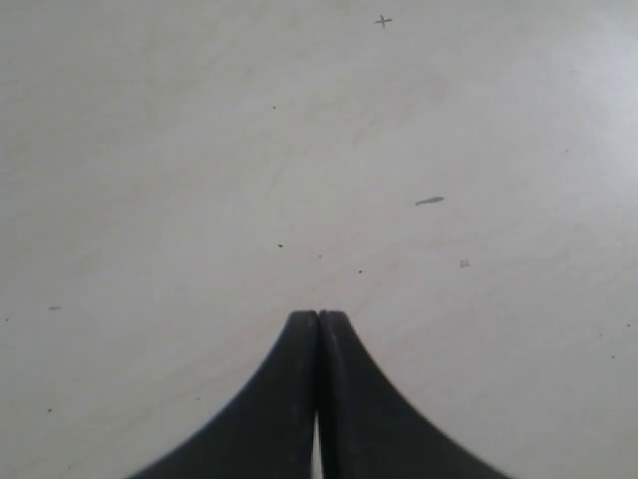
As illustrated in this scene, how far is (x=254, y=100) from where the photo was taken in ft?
0.803

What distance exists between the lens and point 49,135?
0.228 meters

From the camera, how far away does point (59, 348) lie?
19.3cm

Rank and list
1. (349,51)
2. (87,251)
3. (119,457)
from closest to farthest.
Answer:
(119,457), (87,251), (349,51)

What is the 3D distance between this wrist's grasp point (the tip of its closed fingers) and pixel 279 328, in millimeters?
86

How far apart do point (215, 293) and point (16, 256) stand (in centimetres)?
8.3

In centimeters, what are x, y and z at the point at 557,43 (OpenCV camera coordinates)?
(13.3, -9.6, 27.4)

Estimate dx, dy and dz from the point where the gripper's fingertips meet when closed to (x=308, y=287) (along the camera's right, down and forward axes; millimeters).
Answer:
(-5, -2, 91)

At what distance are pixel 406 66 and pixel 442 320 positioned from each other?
13.4cm

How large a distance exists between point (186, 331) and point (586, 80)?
240 millimetres

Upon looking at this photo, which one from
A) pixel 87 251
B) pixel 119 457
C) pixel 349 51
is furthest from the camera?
pixel 349 51

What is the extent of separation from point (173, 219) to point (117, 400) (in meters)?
0.076

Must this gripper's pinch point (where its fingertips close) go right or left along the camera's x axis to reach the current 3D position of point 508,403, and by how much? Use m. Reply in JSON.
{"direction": "right", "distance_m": 0.076}

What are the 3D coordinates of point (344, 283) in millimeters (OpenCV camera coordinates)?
(12, 29, 213)

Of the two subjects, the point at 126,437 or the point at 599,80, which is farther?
the point at 599,80

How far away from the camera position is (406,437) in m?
0.068

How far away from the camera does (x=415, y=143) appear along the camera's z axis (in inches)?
9.57

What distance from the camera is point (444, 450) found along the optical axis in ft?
0.212

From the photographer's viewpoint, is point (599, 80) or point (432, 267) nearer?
point (432, 267)

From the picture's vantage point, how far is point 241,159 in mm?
232

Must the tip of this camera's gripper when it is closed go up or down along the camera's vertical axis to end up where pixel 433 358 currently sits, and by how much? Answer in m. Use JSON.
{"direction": "down", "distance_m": 0.027}

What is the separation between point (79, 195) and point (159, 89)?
65 millimetres

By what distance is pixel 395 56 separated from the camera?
262 millimetres

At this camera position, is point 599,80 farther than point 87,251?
Yes

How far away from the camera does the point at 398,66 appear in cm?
26.0

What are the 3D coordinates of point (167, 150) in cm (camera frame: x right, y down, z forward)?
(-7.0, -3.1, 23.0)

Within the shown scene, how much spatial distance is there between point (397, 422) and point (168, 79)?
0.217m
